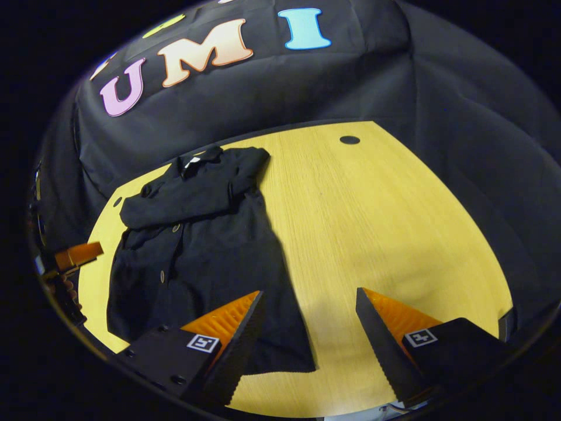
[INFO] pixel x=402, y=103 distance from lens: 596 mm
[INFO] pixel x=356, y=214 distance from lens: 272 mm
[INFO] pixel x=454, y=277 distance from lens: 155 mm
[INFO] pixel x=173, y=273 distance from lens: 255 mm
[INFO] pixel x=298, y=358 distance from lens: 145 mm
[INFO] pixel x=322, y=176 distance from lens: 359 mm
